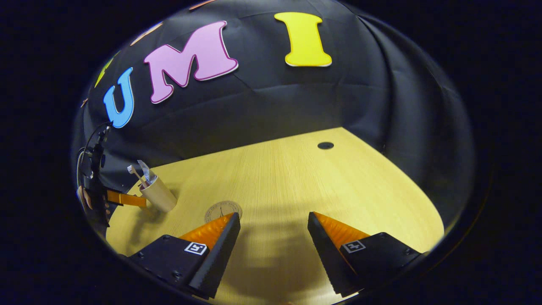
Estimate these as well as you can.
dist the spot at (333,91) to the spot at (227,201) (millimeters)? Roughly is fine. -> 517
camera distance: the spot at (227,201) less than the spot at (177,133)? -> yes
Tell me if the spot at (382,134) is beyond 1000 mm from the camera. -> no
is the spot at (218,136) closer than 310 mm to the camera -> no
